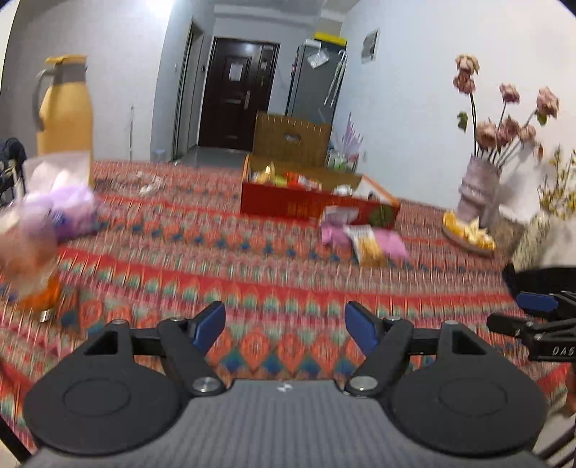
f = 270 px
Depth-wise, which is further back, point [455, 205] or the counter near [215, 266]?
point [455, 205]

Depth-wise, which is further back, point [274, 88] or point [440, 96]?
point [274, 88]

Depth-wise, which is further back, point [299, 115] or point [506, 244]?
point [299, 115]

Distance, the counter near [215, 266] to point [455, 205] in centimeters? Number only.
107

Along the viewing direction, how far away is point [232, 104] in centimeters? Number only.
434

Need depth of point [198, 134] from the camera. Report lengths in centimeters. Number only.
449

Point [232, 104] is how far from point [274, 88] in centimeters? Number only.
81

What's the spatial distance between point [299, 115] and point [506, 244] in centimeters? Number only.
282

